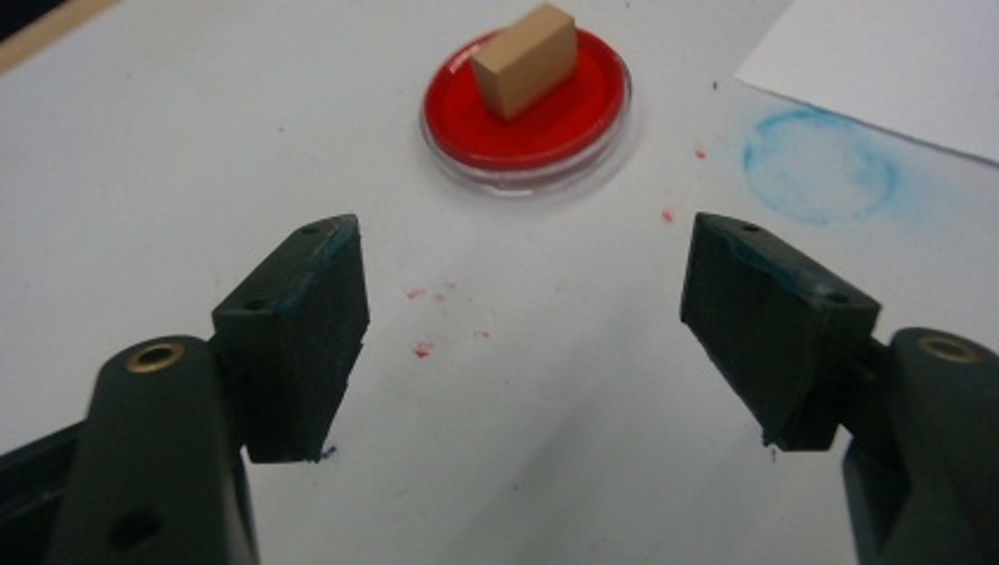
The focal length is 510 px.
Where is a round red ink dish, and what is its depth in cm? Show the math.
Location: (531, 154)
Edges: (422, 113), (625, 113)
Size in the image = 625 - 422 = 203 px
Real size ≈ 7.5 cm
Distance from the camera = focal length * real size / size in the image = 510 * 7.5 / 203 = 18.8 cm
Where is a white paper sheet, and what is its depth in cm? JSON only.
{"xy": [889, 62], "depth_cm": 18.4}
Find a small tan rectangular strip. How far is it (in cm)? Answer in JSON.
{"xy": [31, 43], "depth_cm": 33.9}
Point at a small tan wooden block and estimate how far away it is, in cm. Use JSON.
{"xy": [526, 62], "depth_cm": 17.0}
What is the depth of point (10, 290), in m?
0.21
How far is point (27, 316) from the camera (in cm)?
20.2
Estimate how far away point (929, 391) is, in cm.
6.4
